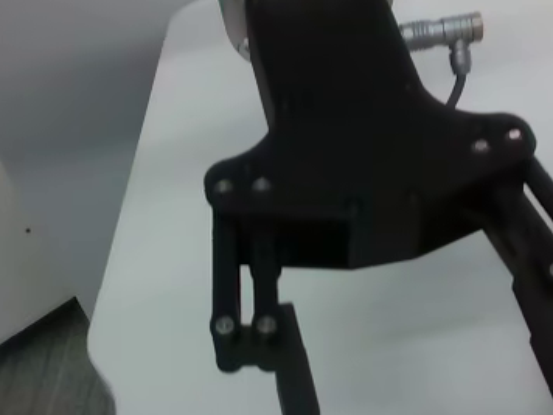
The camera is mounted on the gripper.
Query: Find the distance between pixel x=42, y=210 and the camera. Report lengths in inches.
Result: 34.9
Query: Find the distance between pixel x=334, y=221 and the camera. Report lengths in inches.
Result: 9.5
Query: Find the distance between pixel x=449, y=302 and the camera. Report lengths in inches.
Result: 15.8
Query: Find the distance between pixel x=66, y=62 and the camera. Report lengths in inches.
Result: 31.3
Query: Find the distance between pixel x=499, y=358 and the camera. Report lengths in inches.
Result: 14.5
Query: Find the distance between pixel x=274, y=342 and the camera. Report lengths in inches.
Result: 9.1
